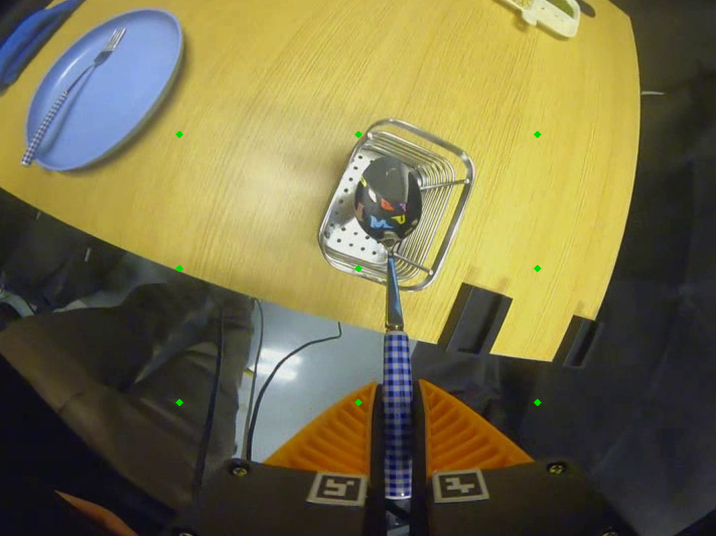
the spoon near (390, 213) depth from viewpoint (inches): 7.5
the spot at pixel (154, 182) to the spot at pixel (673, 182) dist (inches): 31.3
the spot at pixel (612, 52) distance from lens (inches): 10.6
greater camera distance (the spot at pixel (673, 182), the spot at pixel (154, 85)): spot at pixel (673, 182)
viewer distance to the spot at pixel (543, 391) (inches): 24.4
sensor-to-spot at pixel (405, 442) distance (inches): 4.3
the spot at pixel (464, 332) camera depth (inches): 12.2
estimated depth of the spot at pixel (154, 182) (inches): 10.2
